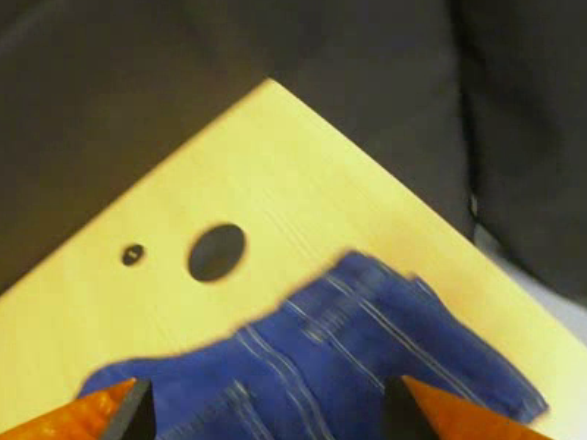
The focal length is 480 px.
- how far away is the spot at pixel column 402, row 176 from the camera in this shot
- 66.3 cm.
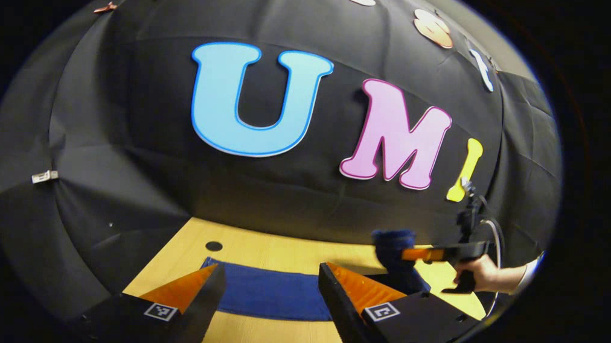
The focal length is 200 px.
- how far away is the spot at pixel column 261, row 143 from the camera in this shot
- 46.0 cm.
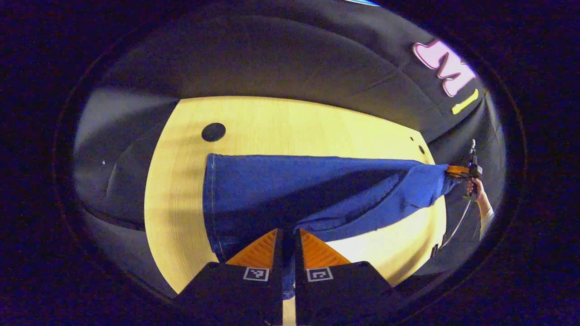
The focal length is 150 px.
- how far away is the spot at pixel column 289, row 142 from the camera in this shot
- 22.8 cm.
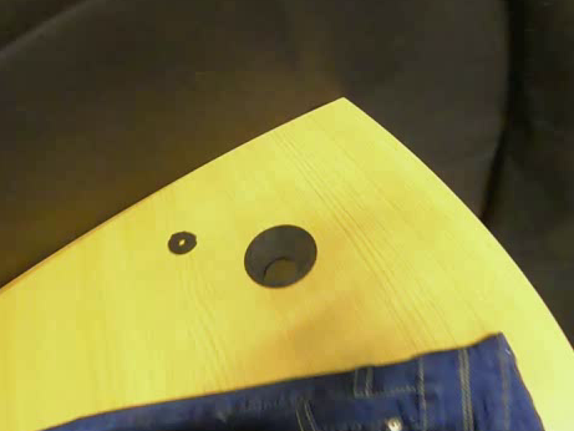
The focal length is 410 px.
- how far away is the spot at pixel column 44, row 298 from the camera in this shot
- 32.3 cm.
